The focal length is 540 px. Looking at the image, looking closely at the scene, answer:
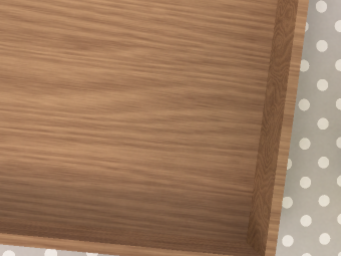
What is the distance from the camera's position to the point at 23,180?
0.247 meters

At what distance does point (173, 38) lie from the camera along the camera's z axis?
25.4 centimetres

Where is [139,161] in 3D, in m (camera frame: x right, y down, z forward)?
(-0.014, 0.016, 0.253)

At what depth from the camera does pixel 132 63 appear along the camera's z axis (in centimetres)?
25.2

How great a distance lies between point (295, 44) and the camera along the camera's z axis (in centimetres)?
22.8

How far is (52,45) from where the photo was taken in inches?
9.78

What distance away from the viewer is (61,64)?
24.9 centimetres

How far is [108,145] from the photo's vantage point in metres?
0.252

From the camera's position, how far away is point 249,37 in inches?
10.17

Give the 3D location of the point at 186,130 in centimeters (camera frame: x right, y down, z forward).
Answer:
(0.8, 0.1, 25.5)

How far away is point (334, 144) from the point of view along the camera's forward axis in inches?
10.50
